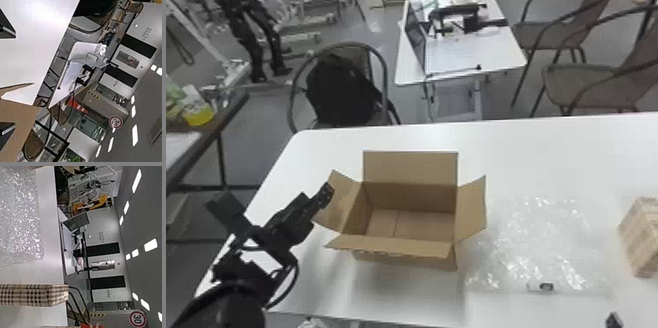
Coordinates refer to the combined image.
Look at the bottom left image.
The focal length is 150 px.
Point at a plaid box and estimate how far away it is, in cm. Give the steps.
Pixel: (24, 295)
Edges: (29, 284), (29, 306)
Span in the image = 306 − 284 = 22 px
Actual span ≈ 3.0 cm
Depth = focal length × actual span / span in the image = 150 × 3.0 / 22 = 20.5 cm
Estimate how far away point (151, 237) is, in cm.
492.6
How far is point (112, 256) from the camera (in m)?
10.032
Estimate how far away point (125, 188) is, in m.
7.209
